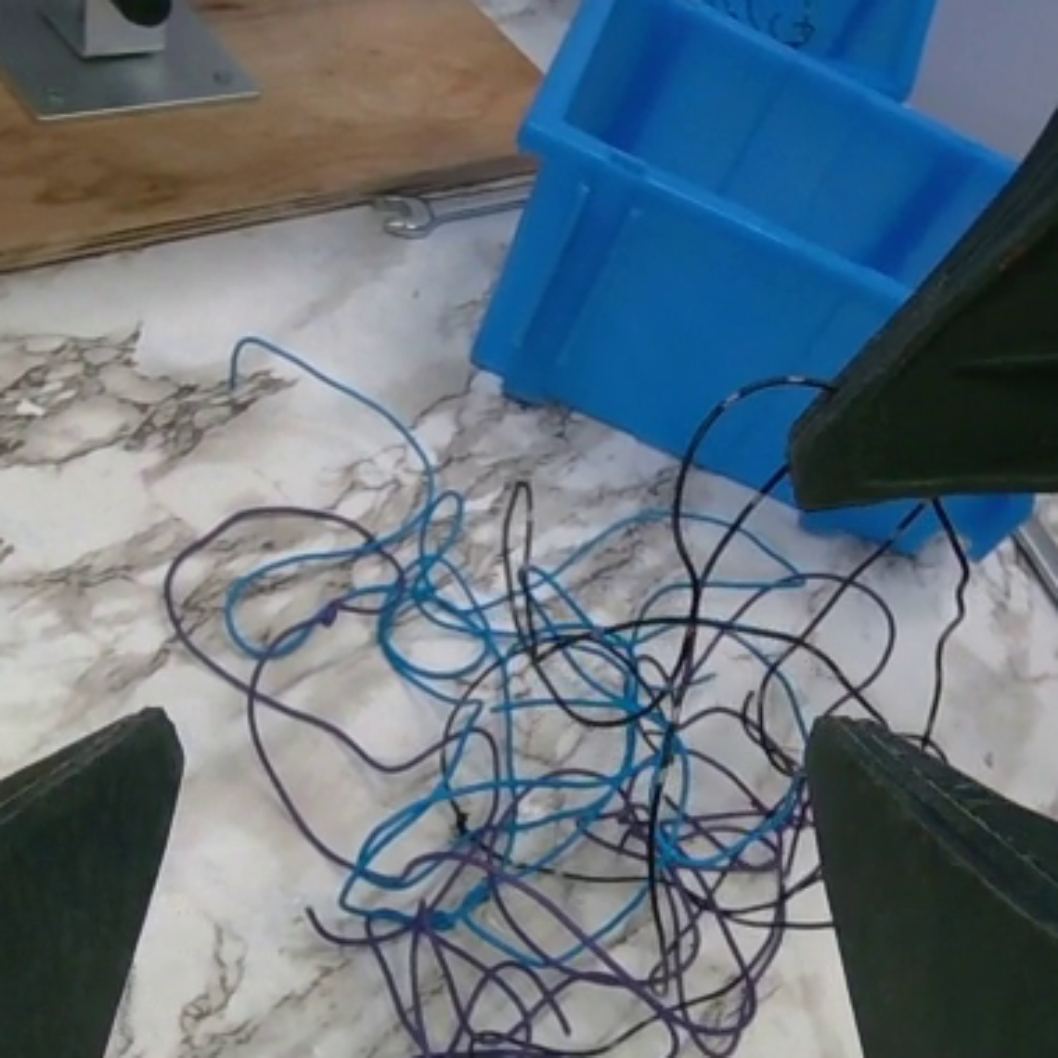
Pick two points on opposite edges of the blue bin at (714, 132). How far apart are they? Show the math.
Physical size ≈ 17.5 cm
Opposite edges: (626, 431), (810, 62)
Size in the image = √((810 - 626)² + (431 - 62)²) = 412 px
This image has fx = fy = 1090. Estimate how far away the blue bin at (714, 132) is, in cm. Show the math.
Depth = focal length × physical size / size in the image = 1090 × 17.5 / 412 = 46.3 cm
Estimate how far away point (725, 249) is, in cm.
37.1
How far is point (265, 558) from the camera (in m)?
0.357
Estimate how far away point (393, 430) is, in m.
0.408
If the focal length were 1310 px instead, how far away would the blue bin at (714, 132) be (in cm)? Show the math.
Depth = focal length × physical size / size in the image = 1310 × 17.5 / 412 = 55.6 cm
